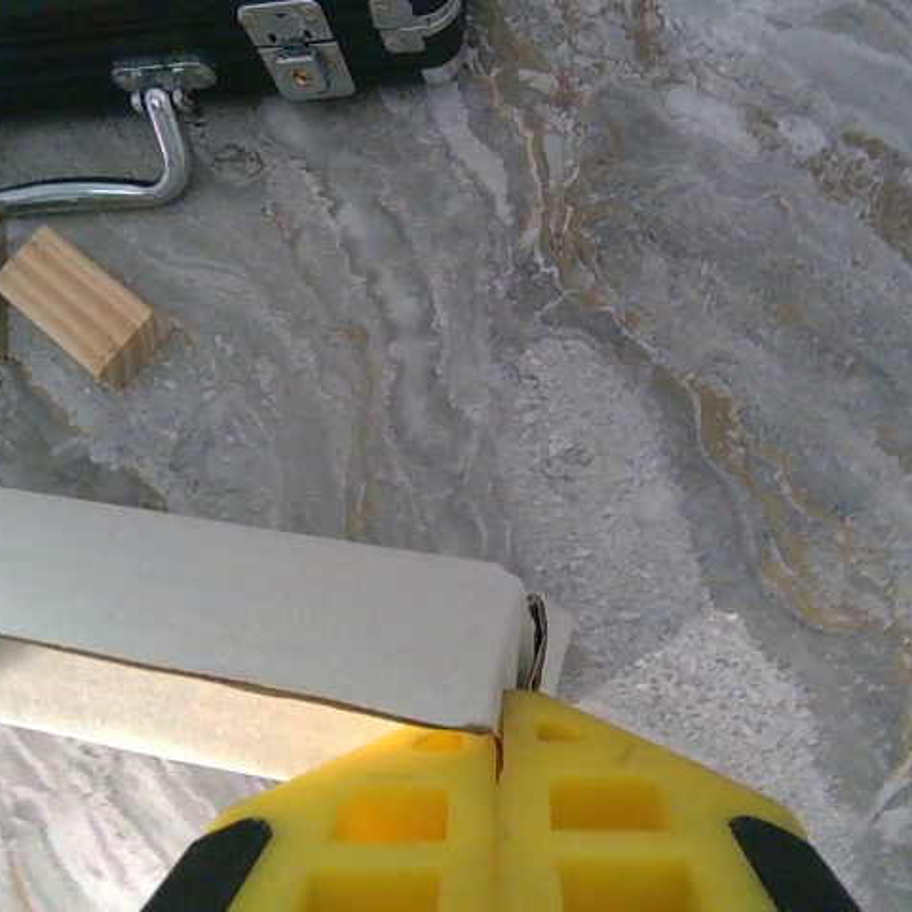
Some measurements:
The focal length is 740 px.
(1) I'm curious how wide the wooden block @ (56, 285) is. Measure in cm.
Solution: 2.8 centimeters
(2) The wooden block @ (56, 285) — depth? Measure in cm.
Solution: 25.6 centimeters
